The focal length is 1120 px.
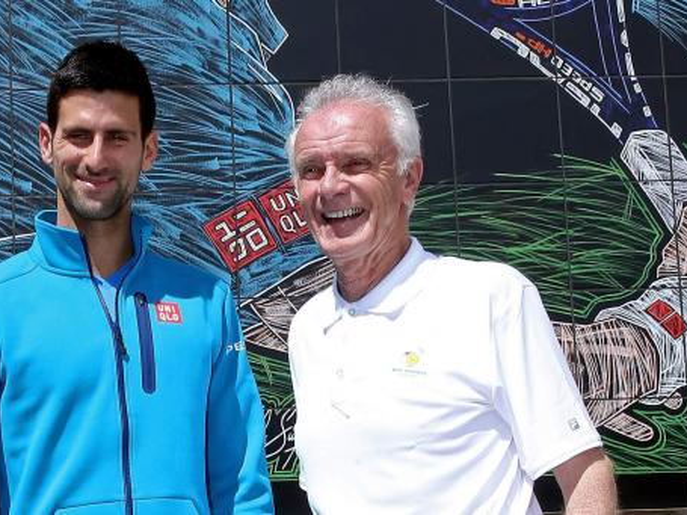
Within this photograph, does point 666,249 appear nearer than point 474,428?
No

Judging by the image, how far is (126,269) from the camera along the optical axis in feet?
8.52

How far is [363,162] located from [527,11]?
6797 millimetres

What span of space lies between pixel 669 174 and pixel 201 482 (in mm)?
6951

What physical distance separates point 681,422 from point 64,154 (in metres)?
6.96

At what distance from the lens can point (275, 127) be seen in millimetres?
8629

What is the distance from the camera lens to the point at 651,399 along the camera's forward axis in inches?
335

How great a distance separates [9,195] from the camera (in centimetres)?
851

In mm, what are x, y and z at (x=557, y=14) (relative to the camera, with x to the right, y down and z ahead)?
(1692, -1919, 8820)

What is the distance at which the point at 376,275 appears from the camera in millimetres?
2423

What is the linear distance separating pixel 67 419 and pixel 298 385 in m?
0.52

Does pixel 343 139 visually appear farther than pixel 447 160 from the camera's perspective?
No

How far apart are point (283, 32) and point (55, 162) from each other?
6.33 m

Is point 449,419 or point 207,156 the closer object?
point 449,419

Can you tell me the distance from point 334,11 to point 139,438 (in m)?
6.71

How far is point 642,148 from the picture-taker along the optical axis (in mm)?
8724

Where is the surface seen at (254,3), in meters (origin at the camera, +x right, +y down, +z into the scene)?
(-0.69, -1.97, 8.67)

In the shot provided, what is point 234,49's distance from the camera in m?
8.64

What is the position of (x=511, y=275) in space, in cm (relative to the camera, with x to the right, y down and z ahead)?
(33, 4, 222)

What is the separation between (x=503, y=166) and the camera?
8668 millimetres

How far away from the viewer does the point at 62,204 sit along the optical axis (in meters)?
2.59
